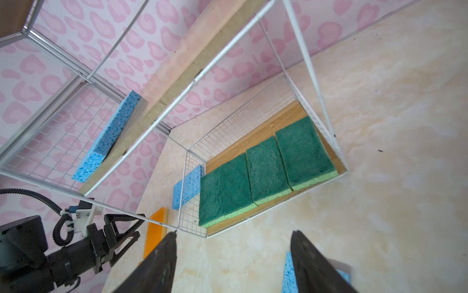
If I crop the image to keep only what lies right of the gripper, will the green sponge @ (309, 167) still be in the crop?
yes

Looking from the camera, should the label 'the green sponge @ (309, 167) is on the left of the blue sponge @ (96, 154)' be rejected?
yes

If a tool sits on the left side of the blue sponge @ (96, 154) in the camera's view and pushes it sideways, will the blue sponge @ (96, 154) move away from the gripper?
no

